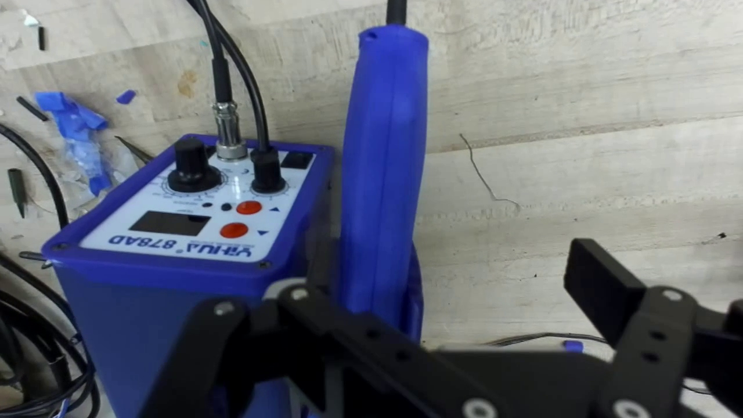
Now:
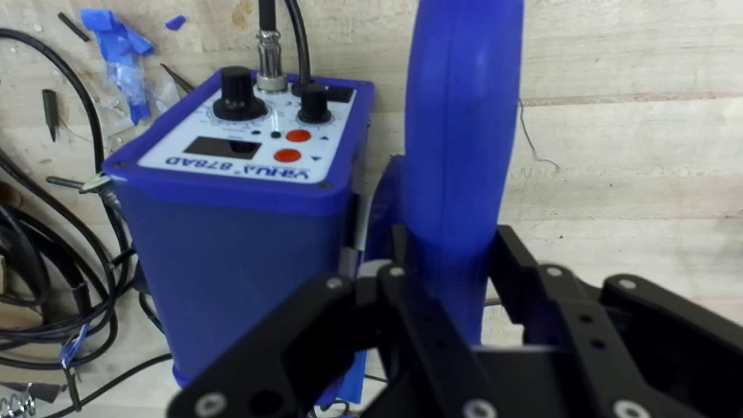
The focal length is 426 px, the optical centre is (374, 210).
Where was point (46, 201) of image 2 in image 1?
[20, 276]
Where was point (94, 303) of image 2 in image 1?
[74, 376]
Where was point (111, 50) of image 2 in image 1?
[67, 128]
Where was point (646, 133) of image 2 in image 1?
[600, 164]
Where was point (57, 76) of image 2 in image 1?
[21, 156]
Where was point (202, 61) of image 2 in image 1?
[155, 130]
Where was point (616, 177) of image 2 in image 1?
[579, 211]
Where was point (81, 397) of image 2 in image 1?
out of view
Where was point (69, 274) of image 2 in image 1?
[45, 348]
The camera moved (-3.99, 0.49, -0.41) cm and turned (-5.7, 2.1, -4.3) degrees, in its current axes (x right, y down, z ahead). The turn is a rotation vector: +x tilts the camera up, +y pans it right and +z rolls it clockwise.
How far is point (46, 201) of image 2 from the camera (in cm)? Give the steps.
Match in image 1: (20, 276)
Lens distortion: small
Corrected for the turn = (20, 276) rotated by (5.7, -2.1, 4.3) degrees = (-7, 207)
Shift in x = -7 - 46 = -53 px
Pixels from centre = -7 - 374 = -381 px
Depth = (focal length * move right - pixels from centre * move ahead) / shift = (426 * (-3.99) - (-381) * (-0.41)) / (-53) = (-1699.74 - 156.21) / (-53) = -1855.95 / (-53) = 35.0 cm
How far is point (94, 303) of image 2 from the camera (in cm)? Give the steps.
Match in image 1: (74, 376)
Lens distortion: small
Corrected for the turn = (74, 376) rotated by (5.7, -2.1, 4.3) degrees = (50, 310)
Shift in x = 50 - 94 = -44 px
Pixels from centre = 50 - 374 = -324 px
Depth = (focal length * move right - pixels from centre * move ahead) / shift = (426 * (-3.99) - (-324) * (-0.41)) / (-44) = (-1699.74 - 132.84) / (-44) = -1832.58 / (-44) = 41.6 cm
